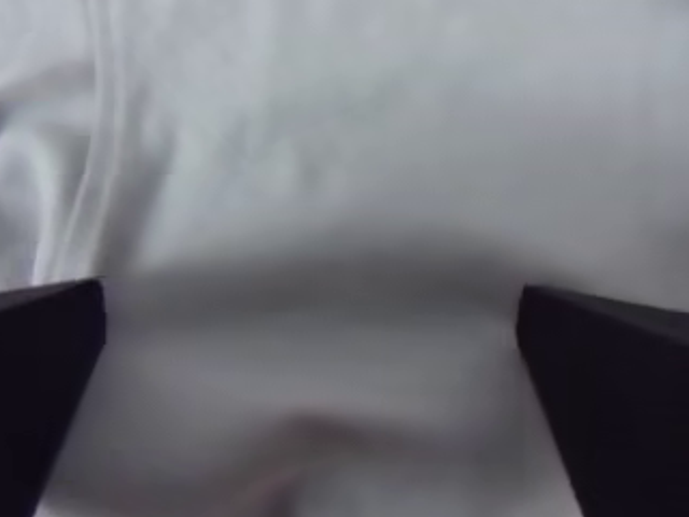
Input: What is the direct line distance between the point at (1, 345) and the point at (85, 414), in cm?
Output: About 4.7 centimetres.
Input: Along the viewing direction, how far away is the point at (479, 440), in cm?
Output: About 13.1 centimetres.
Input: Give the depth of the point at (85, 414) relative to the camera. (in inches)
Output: About 5.0 inches.
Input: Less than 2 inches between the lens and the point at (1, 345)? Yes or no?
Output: No.
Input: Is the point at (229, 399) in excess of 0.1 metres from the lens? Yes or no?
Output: Yes.
